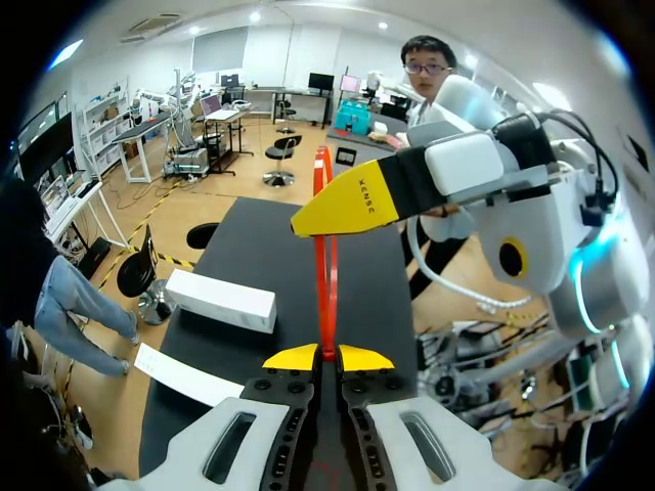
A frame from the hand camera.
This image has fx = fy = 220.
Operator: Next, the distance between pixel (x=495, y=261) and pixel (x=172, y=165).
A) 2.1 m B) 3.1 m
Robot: B)
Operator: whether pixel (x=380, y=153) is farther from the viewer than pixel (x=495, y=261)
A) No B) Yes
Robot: B)
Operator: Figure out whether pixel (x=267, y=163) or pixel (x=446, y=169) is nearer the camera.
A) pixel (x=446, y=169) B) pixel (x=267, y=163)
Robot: A)
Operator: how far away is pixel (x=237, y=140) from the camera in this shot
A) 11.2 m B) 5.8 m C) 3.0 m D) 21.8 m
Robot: C)
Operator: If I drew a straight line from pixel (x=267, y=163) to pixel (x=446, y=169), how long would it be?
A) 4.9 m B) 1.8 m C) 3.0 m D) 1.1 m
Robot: C)
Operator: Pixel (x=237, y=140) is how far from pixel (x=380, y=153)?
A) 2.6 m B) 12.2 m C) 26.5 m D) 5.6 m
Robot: A)
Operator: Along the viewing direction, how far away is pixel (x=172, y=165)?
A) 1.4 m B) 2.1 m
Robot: B)
